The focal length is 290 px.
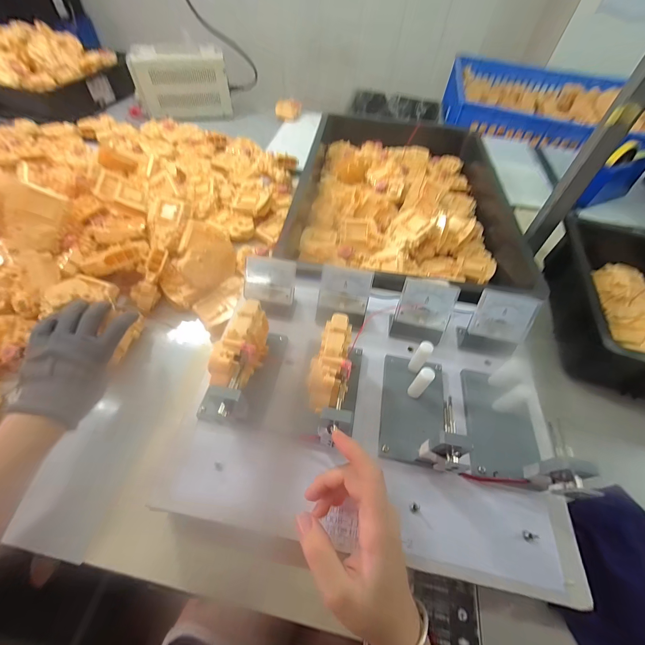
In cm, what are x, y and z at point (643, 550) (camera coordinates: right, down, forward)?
(32.7, 23.2, 29.0)

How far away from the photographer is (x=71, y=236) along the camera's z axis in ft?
1.436

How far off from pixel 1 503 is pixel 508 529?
0.478 m

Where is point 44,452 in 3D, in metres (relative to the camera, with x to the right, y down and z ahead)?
(-0.287, 0.135, 0.295)

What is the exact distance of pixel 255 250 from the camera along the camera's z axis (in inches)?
20.89

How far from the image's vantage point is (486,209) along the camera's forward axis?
648mm

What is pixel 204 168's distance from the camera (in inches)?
26.75

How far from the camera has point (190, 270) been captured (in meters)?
0.434

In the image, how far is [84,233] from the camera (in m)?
0.450

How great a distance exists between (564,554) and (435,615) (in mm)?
135

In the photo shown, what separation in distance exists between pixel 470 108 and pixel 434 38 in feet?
3.926

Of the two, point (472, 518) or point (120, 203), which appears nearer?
point (472, 518)

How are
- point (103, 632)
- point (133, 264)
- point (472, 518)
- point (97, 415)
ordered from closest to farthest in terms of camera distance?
point (472, 518), point (97, 415), point (133, 264), point (103, 632)

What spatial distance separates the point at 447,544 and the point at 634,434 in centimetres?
36.4

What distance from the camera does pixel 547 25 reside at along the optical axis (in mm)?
1609

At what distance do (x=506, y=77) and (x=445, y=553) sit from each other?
1.774 m

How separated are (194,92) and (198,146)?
256 mm

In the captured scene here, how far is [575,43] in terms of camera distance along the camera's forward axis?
1339mm

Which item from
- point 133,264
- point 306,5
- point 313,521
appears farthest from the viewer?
point 306,5

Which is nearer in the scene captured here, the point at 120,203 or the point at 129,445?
the point at 129,445

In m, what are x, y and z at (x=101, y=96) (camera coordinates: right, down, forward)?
(-0.691, -0.707, 0.891)

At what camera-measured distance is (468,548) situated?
0.258 metres

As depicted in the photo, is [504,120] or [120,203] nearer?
[120,203]
